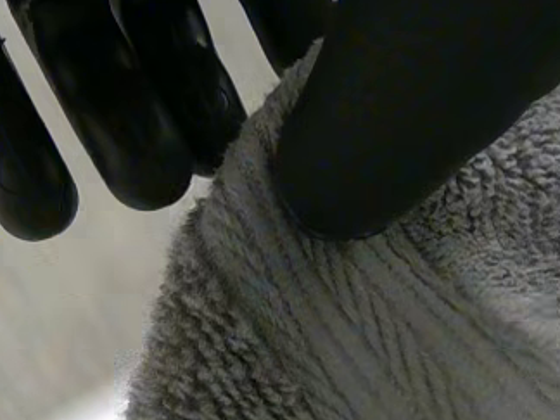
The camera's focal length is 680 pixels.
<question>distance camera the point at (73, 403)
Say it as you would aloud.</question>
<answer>twenty-five inches</answer>
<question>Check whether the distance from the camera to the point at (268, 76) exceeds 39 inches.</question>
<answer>no</answer>
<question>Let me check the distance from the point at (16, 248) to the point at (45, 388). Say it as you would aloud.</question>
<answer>five inches</answer>
